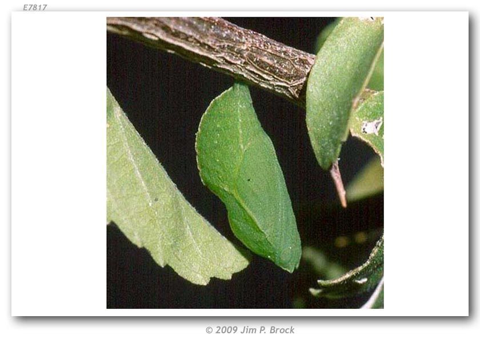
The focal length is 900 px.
<question>Sanity check: how long is the leaf-shaped chrysalis really? (in millimetres) Number only.</question>
<answer>27</answer>
<question>Please work out how wide the leaf-shaped chrysalis is. (in millimetres) Number only.</question>
<answer>10</answer>
<question>Ignore everything else; how wide is the twig at (228, 56)? (in millimetres) Number only.</question>
<answer>6</answer>
